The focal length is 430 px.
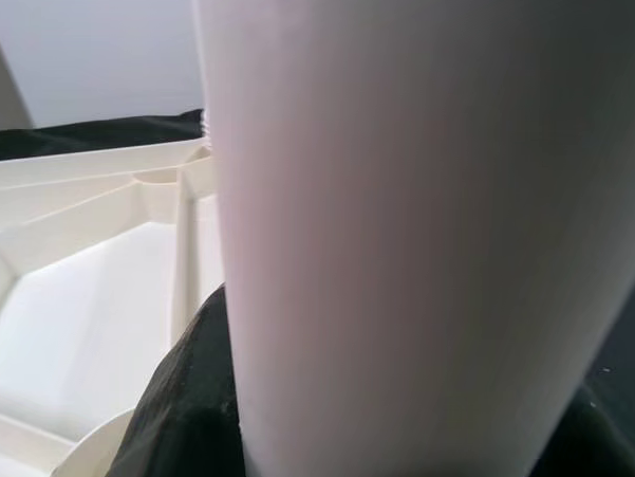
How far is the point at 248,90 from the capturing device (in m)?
0.048

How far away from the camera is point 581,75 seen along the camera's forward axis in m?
0.042

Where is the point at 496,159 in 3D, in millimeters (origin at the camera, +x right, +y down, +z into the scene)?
(19, -8, 45)

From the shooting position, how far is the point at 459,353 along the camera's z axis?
0.057 metres

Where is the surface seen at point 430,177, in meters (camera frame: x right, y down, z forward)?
(0.012, -0.007, 0.046)

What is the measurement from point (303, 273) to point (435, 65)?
0.028m

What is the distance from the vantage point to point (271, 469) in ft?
0.202

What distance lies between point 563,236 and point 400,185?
0.068 feet

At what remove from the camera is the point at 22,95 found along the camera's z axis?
464 millimetres

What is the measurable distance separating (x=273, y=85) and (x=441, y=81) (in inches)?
0.69

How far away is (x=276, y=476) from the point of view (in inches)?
2.43

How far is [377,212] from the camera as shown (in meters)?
0.048

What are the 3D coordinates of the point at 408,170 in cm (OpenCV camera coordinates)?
(1.0, -0.7, 4.6)

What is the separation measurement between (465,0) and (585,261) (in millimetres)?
34

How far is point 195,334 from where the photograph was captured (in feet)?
0.216

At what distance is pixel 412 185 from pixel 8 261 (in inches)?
13.07

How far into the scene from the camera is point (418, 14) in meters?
0.040
